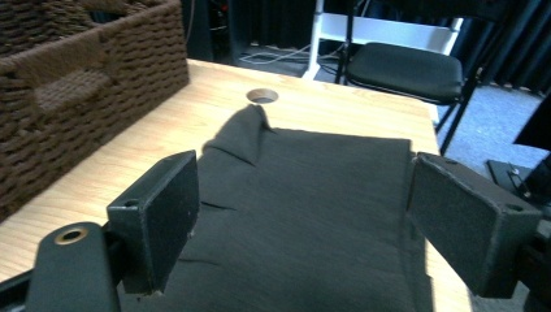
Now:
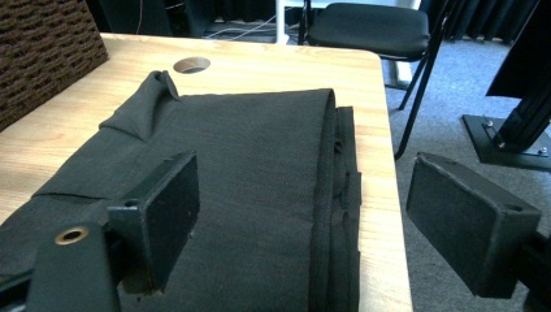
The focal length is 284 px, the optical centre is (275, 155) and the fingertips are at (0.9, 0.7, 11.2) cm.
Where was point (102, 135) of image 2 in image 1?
[211, 154]
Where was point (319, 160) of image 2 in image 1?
[402, 198]
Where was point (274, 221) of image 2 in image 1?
[366, 243]
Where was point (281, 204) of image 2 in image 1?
[371, 229]
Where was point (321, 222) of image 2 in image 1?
[404, 249]
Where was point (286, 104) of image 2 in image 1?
[371, 148]
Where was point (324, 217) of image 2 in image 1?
[406, 245]
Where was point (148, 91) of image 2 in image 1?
[247, 121]
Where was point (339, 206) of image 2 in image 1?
[409, 236]
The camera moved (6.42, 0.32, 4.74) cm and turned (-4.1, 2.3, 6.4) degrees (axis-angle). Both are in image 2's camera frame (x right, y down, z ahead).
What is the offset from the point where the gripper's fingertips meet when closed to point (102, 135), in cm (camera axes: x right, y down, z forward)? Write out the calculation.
Same point in image 1: (211, 154)
Lens distortion: small
Without the rotation = (211, 154) rotated by (4.1, -2.3, -6.4) degrees = (198, 141)
Disparity in x = 198 - 102 = 96 px
Pixels from centre = 198 - 275 = -77 px
Depth = (focal length * move right - pixels from centre * move ahead) / disparity = (284 * 6.42 - (-77) * 4.74) / 96 = (1823.28 - (-364.98)) / 96 = 2188.26 / 96 = 22.8 cm
Right of the camera: about -14.1 cm
Down from the camera: about -1.6 cm
From the fingertips = (right, down, depth) - fingertips = (-14.1, -1.6, 22.8) - (0.9, 0.7, 11.2) = (-15.0, -2.3, 11.6) cm
Is that point where the fingertips would close? no
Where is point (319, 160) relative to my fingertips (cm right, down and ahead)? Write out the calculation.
Same point in image 1: (402, 198)
Lens distortion: small
Without the rotation = (402, 198) rotated by (4.1, -2.3, -6.4) degrees = (391, 163)
Disparity in x = 391 - 319 = 72 px
Pixels from centre = 391 - 275 = 116 px
Depth = (focal length * move right - pixels from centre * move ahead) / disparity = (284 * 6.42 - 116 * 4.74) / 72 = (1823.28 - 549.84) / 72 = 1273.44 / 72 = 17.7 cm
Right of the camera = (x - centre x) * depth / focal length = (319 - 275) * 17.7 / 284 = 2.7 cm
Down from the camera = (y - centre y) * depth / focal length = (160 - 155) * 17.7 / 284 = 0.3 cm
From the fingertips = (right, down, depth) - fingertips = (2.7, 0.3, 17.7) - (0.9, 0.7, 11.2) = (1.8, -0.4, 6.5) cm
Is that point where the fingertips would close? no
